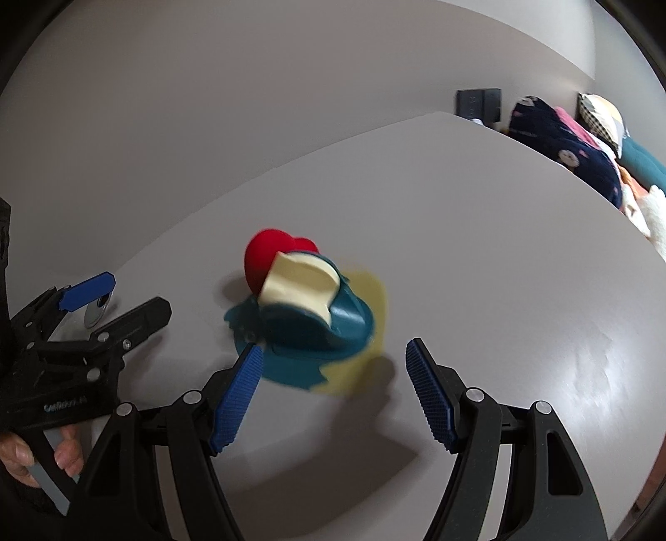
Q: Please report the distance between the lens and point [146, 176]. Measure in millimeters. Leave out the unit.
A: 204
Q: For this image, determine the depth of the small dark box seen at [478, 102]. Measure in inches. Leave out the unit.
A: 14.1
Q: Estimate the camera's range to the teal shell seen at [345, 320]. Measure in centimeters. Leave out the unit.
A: 13.1
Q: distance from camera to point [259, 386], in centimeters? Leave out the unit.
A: 13.4
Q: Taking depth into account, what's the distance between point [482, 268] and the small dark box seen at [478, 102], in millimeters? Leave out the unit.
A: 447
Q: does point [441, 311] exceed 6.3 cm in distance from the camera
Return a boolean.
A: true
